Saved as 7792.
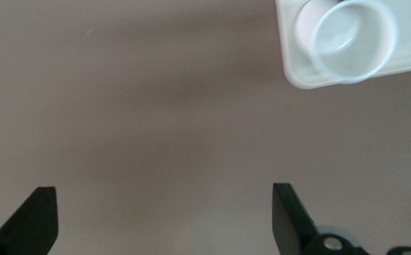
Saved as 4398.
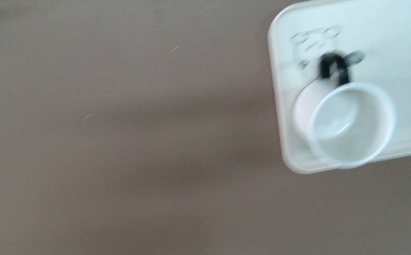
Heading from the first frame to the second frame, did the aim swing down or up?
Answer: Up.
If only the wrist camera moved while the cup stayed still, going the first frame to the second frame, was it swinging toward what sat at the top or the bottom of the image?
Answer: The top.
